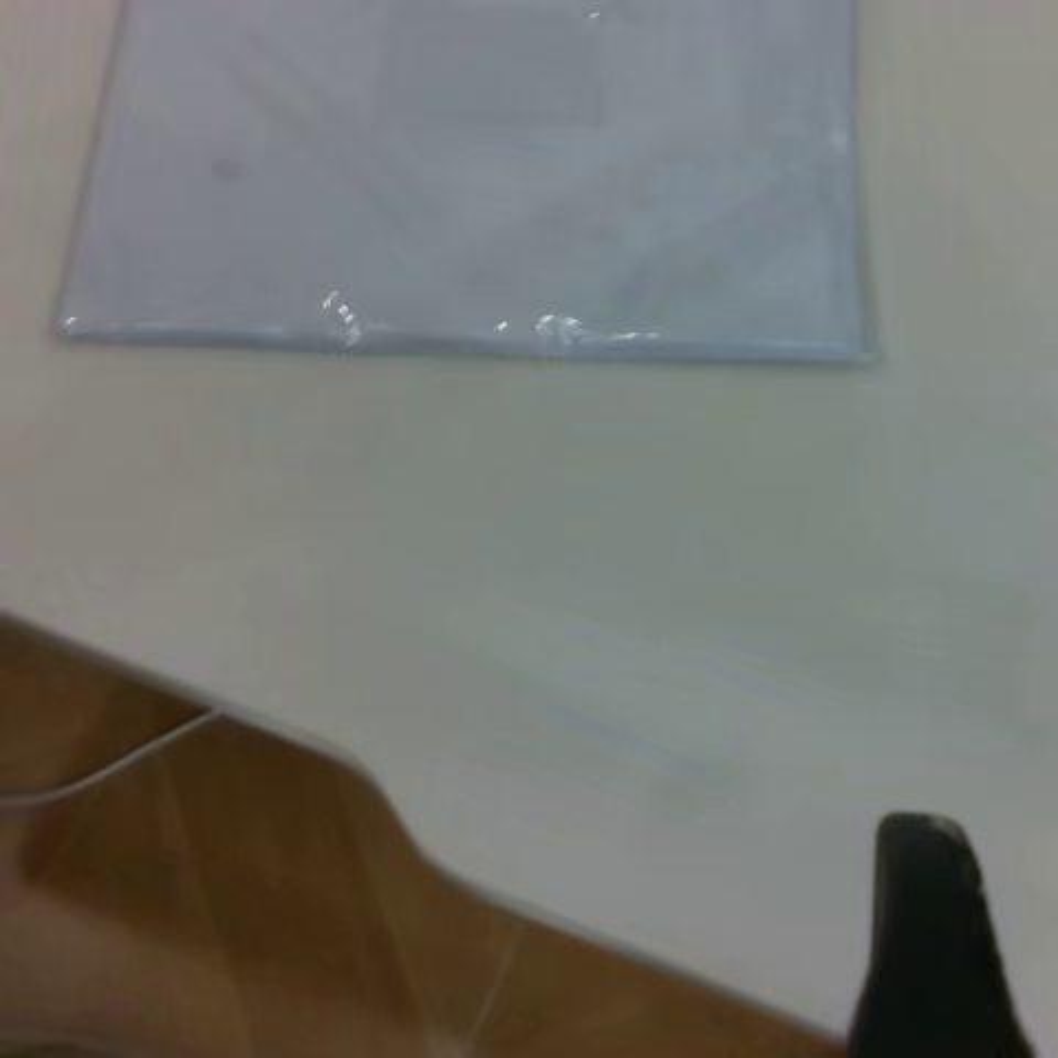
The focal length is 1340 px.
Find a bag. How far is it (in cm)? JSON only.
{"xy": [463, 177], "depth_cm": 56.3}
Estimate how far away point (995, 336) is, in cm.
54.7
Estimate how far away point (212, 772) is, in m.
1.135
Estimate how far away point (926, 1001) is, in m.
0.093
